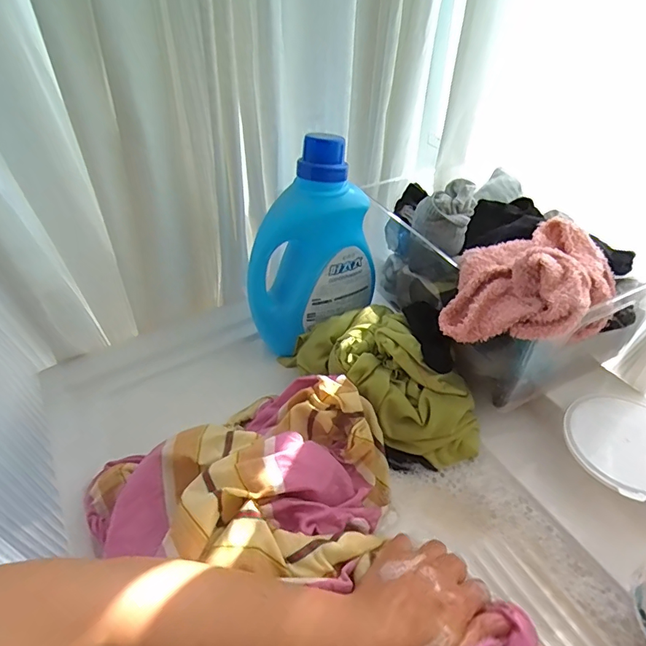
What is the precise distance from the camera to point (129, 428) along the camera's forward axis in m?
0.659

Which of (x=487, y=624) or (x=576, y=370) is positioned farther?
(x=576, y=370)

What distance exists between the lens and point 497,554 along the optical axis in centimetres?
47.6

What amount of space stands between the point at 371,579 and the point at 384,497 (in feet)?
0.424

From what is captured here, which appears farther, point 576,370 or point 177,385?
point 177,385

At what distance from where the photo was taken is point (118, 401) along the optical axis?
2.148 feet

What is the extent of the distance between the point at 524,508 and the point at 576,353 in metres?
0.182

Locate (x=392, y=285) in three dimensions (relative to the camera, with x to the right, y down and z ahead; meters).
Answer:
(0.099, -0.053, 0.663)

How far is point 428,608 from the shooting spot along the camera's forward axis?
35.9 cm

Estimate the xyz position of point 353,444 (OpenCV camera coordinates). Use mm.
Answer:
(32, 129, 498)

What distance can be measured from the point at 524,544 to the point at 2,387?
89.7 centimetres

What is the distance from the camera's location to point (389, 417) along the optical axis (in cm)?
53.1

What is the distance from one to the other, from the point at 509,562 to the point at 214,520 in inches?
11.72

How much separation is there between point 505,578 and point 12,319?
81.0 cm

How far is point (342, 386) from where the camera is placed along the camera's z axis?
52.9 cm

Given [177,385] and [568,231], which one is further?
[177,385]

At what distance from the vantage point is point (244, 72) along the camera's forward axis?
1.772ft

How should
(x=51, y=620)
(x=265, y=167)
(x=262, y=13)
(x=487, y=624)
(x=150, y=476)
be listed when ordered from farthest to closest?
(x=265, y=167) > (x=262, y=13) > (x=150, y=476) > (x=487, y=624) > (x=51, y=620)

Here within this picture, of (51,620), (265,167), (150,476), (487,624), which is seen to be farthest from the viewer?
(265,167)

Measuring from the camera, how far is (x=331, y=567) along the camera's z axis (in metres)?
0.400

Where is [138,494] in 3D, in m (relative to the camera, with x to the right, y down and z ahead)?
(-0.173, 0.161, 0.440)

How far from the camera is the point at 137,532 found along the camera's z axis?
1.429ft

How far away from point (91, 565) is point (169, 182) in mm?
484
